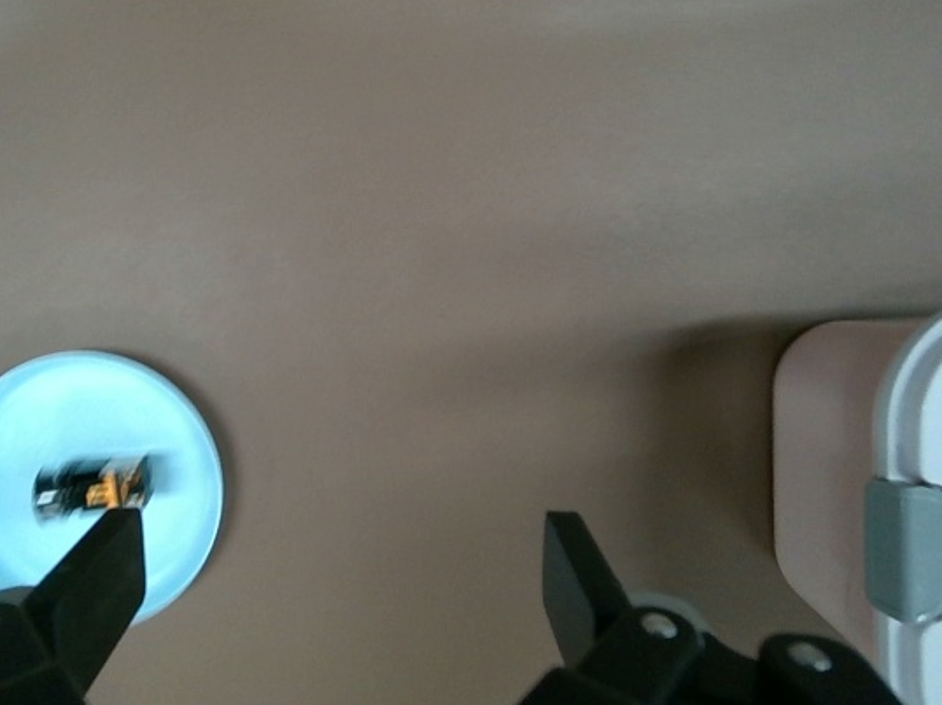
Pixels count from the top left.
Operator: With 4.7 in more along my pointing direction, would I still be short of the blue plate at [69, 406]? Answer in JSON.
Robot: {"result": true}
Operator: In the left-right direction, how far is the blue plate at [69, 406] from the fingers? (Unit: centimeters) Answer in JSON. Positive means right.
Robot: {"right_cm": -20.2}
